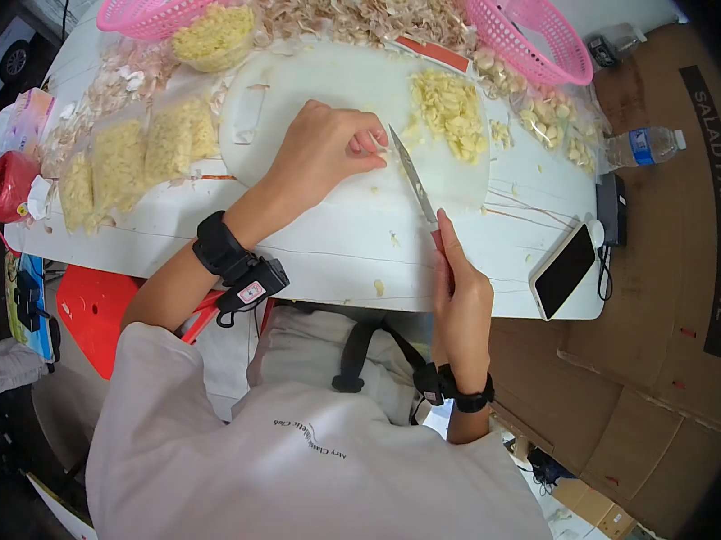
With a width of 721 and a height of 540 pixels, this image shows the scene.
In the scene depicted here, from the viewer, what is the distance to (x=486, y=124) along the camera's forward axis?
0.297 m

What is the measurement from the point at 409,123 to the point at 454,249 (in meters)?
0.152

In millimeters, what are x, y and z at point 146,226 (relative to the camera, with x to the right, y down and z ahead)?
(-243, -50, 243)

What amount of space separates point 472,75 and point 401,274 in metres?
0.292

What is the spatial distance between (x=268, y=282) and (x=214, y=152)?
152 mm

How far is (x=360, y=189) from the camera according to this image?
0.919ft

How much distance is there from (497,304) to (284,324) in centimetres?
30.9

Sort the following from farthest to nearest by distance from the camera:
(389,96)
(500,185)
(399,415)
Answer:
(399,415), (500,185), (389,96)

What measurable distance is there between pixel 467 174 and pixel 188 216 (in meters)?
0.322

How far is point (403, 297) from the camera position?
0.300 meters

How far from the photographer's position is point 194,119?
0.684 feet

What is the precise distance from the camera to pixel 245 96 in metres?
0.249

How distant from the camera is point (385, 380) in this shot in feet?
1.180

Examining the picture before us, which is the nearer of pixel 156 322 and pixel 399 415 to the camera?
pixel 156 322

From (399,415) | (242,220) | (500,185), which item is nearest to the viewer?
(242,220)

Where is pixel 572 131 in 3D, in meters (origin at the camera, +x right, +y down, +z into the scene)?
(0.352, -0.226, 0.310)

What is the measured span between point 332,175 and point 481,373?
25.3cm

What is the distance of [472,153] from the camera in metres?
0.290

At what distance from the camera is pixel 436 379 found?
0.302 meters

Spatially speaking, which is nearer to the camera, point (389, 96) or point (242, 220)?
point (242, 220)

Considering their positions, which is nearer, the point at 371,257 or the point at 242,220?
the point at 242,220

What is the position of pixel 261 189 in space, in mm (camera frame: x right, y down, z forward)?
(-80, -66, 208)

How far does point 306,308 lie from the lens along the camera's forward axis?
1.344 feet
